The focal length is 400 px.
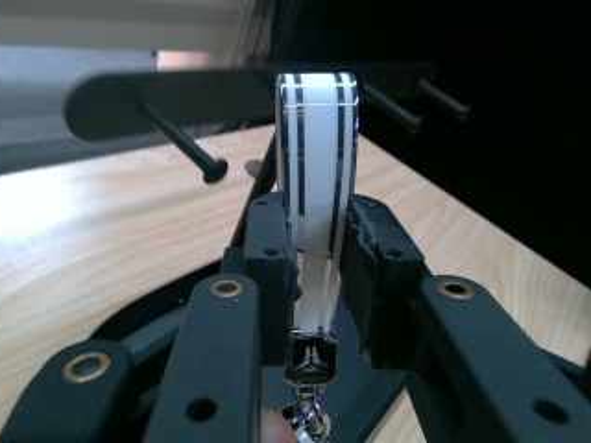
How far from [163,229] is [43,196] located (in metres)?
0.103

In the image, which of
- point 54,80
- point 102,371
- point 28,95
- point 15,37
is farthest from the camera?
point 54,80

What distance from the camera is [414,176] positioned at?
620mm

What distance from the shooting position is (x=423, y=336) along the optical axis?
0.077m

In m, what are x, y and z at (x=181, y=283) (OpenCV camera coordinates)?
(-0.078, 0.043, 0.273)

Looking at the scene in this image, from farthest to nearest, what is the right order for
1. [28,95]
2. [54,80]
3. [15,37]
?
[54,80] > [28,95] > [15,37]

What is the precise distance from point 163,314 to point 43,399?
0.233m

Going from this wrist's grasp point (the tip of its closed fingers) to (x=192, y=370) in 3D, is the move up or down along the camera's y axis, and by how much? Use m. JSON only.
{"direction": "down", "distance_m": 0.019}

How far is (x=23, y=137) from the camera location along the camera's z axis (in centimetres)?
140.2

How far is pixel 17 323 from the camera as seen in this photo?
0.787 ft

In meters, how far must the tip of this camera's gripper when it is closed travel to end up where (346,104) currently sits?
0.036

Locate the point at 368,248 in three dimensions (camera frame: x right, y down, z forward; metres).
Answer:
(0.015, 0.006, 0.086)

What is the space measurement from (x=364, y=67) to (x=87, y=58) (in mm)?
2313

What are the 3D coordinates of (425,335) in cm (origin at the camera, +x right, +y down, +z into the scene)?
(2.3, 2.0, 7.1)

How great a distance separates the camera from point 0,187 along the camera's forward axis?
1.041ft

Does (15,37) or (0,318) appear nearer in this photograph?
(0,318)

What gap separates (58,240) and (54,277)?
0.037 m

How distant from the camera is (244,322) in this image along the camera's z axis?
6.5 cm

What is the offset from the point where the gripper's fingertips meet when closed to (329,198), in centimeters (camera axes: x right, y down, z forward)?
(0.4, -0.8, -1.5)

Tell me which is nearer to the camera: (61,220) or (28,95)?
(61,220)

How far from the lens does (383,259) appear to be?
7.9cm

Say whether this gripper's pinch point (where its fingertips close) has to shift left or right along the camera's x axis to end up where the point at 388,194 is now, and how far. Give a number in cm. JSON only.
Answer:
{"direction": "right", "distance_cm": 12.0}

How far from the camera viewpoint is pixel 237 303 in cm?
6.9

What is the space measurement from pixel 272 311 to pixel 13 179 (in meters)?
0.346

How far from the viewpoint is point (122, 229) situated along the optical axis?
0.330m

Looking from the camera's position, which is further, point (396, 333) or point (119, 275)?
point (119, 275)

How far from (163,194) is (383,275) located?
0.338 meters
